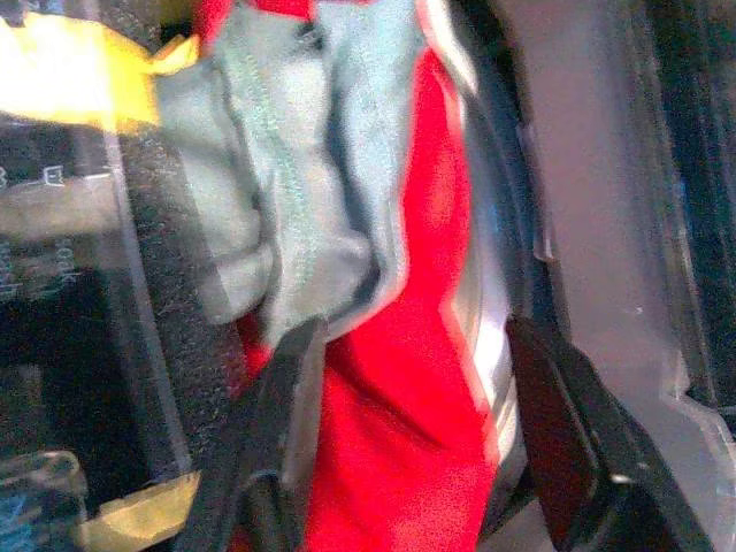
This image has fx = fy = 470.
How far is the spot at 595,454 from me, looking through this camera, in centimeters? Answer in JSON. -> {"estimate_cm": 6.8}
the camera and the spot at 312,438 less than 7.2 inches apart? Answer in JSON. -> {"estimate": true}
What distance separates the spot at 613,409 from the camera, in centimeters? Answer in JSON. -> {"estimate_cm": 7.6}
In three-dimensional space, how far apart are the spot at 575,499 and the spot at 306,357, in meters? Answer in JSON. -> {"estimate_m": 0.052}
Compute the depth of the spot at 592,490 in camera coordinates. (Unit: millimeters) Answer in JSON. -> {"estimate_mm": 68}
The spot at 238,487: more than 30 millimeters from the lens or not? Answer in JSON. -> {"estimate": true}
